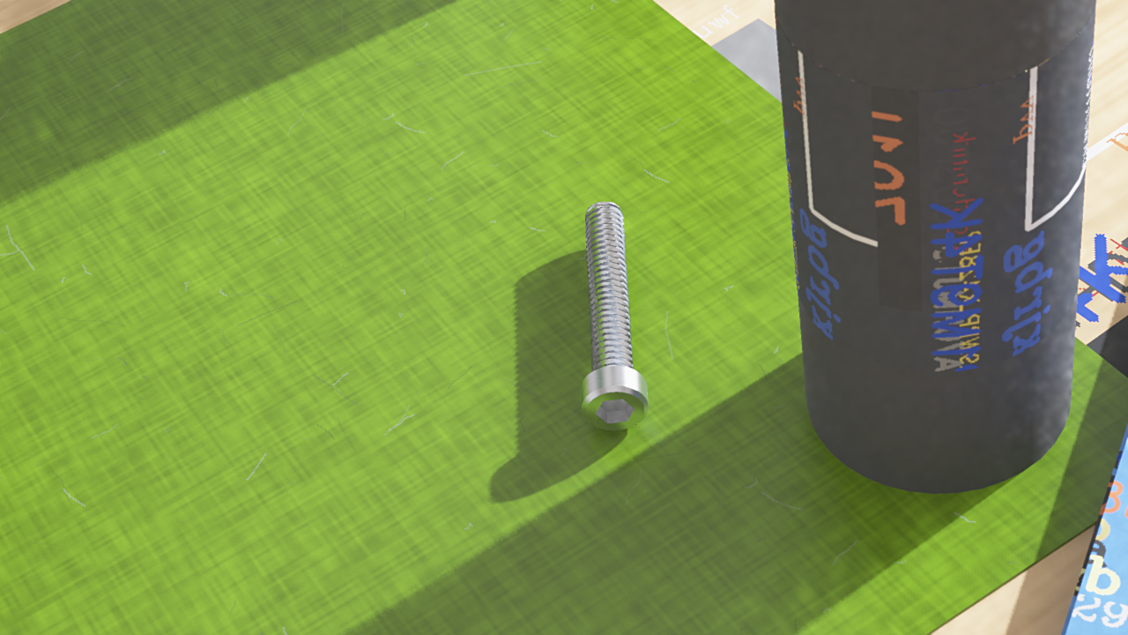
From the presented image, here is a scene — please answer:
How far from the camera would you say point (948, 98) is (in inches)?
14.12

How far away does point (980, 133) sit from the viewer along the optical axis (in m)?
0.365

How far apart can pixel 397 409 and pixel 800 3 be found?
0.540 ft

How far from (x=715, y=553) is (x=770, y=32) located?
18.2cm

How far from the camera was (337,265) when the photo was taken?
1.698ft

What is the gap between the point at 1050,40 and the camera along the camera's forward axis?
1.170 feet

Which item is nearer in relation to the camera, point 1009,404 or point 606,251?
point 1009,404

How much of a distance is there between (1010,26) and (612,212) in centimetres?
16.6

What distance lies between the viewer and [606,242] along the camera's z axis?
0.492 m

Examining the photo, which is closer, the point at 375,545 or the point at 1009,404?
the point at 1009,404

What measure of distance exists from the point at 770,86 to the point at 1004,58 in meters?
0.192

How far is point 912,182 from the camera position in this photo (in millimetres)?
374

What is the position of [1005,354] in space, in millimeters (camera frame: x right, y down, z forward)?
(90, 7, 410)

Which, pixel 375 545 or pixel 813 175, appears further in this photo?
pixel 375 545

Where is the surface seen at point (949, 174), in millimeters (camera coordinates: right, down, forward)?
(72, -27, 372)

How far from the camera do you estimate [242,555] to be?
0.455 metres

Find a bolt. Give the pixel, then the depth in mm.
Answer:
(610, 327), 472 mm

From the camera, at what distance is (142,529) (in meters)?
0.465
